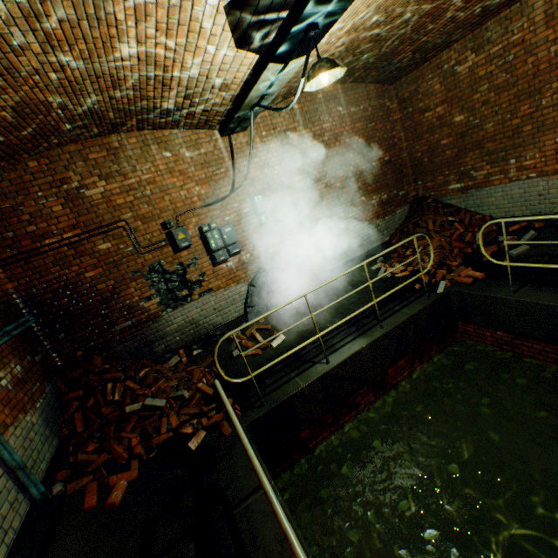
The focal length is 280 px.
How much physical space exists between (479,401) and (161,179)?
8.20 metres

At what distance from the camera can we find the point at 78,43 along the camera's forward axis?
2660mm

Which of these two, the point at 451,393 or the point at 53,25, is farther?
the point at 451,393

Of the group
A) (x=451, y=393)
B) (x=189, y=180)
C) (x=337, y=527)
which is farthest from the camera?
(x=451, y=393)

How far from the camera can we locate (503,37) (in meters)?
5.11

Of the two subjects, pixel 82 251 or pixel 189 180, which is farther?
pixel 189 180

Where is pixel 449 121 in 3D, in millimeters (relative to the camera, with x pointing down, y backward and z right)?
(-3640, -6453, 3942)

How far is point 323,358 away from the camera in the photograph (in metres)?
4.86

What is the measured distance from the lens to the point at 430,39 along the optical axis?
5.48 meters

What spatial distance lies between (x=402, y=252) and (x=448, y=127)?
9.96 ft

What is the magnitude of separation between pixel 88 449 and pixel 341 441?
155 inches

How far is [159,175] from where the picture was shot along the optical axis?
5277 mm

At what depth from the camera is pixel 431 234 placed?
7.07 metres

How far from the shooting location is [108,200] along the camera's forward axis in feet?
16.3

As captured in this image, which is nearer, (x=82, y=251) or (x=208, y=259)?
(x=82, y=251)

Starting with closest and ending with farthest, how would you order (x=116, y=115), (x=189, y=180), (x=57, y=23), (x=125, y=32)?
1. (x=57, y=23)
2. (x=125, y=32)
3. (x=116, y=115)
4. (x=189, y=180)

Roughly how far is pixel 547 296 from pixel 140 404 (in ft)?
22.2

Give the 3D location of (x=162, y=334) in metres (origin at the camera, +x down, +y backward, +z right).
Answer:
(1.11, -5.61, -2.34)

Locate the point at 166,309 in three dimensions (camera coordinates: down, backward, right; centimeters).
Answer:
(62, -559, -224)

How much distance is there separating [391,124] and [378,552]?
979cm

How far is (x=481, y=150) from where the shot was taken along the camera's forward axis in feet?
20.1

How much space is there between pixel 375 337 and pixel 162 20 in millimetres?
5009

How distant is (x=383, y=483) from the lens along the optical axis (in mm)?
5488
